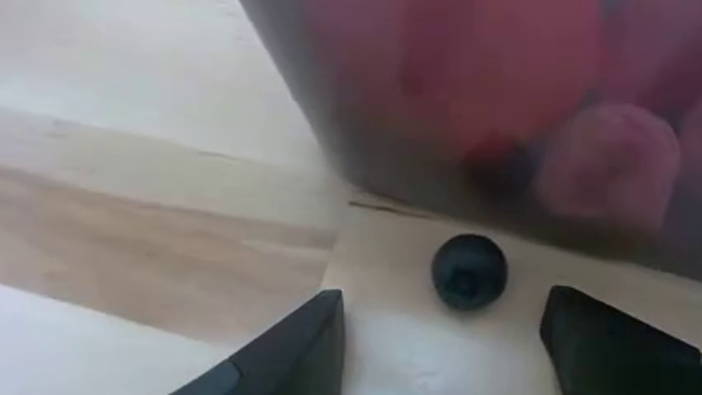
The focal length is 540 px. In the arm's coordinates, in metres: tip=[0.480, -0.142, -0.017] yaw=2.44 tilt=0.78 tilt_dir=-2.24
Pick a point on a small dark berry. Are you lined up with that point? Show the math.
Small dark berry: at (469, 270)
Where the gripper would land if lowered vertically: (449, 306)
Offset right in the picture ≈ 0.003 m
Offset up in the picture ≈ 0.005 m
Picture right, in the arm's axes = (cos(yaw), sin(yaw)) = (cos(2.44), sin(2.44)) = (-0.764, 0.645)
Picture up, in the arm's axes = (-sin(yaw), cos(yaw)) = (-0.645, -0.764)
Move = offset right × picture right + offset up × picture up = 0.003 × (-0.764, 0.645) + 0.005 × (-0.645, -0.764) = (-0.006, -0.002) m
Goal = tip + move = (0.480, -0.142) + (-0.006, -0.002) = (0.474, -0.144) m
Length of the move = √((-0.006)² + (-0.002)²) = 0.006 m
Lined up (within 0.02 m)? 0.006 < 0.02, so yes
